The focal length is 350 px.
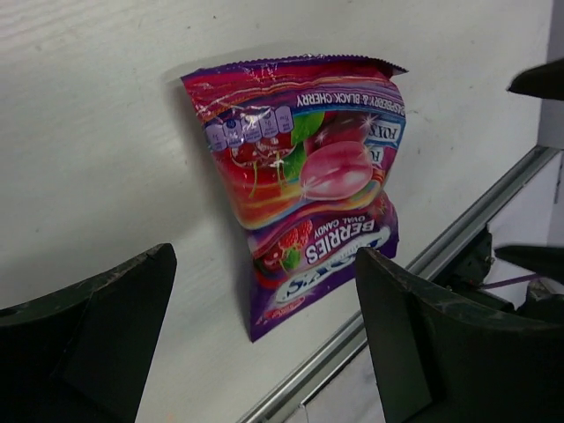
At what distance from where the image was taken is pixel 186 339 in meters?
0.206

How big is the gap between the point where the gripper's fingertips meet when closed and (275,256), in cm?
3.9

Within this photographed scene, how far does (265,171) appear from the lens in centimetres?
16.7

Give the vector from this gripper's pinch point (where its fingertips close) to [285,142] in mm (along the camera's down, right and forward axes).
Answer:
(-52, 10, 17)

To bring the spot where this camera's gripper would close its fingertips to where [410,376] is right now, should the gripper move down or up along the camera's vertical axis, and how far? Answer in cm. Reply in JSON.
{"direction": "down", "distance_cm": 2.4}

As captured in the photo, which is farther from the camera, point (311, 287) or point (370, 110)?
point (311, 287)

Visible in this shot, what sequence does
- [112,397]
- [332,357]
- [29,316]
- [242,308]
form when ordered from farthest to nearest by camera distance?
[332,357] → [242,308] → [112,397] → [29,316]

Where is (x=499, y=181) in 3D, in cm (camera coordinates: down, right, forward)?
(-3.9, 26.4, 40.3)

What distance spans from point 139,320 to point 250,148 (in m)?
0.087

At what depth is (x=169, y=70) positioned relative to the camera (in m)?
0.156

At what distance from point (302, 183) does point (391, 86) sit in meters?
0.077

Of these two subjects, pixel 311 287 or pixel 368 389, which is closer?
pixel 311 287

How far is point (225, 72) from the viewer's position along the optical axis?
6.08 inches

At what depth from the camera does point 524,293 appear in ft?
1.810

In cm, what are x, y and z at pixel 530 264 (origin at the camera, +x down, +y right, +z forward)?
(2.0, 10.4, 14.0)

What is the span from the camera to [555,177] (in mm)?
502

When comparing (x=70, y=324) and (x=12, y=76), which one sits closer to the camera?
(x=70, y=324)

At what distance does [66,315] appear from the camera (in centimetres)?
7.5

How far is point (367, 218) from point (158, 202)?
123 millimetres

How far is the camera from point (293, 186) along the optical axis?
17.8cm

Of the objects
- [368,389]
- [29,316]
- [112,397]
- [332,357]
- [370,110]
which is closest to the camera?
[29,316]

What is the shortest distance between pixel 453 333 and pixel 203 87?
0.132 metres

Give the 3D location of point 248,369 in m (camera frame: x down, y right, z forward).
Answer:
(0.111, -0.019, 0.246)

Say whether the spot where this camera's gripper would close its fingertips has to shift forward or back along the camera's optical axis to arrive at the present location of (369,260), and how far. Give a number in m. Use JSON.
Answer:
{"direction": "back", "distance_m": 0.023}

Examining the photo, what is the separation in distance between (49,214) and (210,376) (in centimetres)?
14.4

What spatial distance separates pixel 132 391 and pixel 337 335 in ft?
0.719

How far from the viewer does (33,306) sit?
81 mm
